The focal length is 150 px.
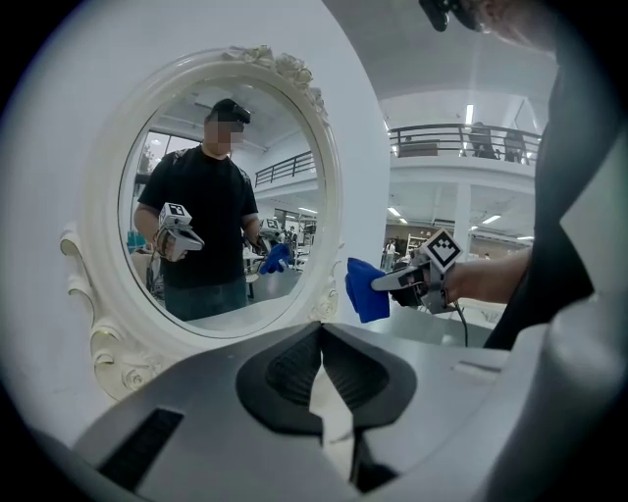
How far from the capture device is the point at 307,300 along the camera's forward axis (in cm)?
41.3

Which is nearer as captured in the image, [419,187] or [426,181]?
[426,181]

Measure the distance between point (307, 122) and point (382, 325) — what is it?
8.031 feet

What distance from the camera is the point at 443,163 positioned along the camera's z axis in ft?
6.163

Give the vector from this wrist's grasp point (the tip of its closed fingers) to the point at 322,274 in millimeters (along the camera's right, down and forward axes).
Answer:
(9, 20, 338)

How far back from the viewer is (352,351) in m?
0.070

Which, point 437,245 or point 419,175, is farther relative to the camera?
point 419,175

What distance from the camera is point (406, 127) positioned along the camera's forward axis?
2328 millimetres

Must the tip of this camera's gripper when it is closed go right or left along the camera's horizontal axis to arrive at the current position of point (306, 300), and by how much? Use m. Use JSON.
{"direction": "left", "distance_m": 0.037}

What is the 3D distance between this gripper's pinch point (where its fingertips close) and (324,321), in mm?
435

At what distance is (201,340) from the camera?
0.684 ft

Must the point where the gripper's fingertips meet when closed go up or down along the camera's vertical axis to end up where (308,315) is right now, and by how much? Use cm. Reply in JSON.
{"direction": "down", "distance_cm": 14.7}

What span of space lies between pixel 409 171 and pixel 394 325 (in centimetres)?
274.6

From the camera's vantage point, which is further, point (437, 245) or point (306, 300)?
point (306, 300)

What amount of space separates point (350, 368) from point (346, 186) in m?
0.504

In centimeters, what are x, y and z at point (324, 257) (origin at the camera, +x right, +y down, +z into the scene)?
(2.3, 2.2, 45.3)

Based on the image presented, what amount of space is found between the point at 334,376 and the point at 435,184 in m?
3.347

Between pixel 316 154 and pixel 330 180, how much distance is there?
8.9 cm

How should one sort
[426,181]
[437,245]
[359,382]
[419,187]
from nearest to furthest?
1. [359,382]
2. [437,245]
3. [426,181]
4. [419,187]

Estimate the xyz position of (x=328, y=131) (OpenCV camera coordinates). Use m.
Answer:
(0.032, -0.328, 0.344)

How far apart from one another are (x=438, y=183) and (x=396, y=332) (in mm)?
2656

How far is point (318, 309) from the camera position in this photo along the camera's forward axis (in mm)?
463

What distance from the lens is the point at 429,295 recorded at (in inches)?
9.90

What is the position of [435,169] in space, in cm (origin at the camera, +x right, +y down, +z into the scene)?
(211.9, -145.8, 203.1)

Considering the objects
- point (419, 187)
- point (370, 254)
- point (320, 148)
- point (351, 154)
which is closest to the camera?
point (320, 148)

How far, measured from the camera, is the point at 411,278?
0.261 m

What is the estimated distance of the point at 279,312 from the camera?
1.236ft
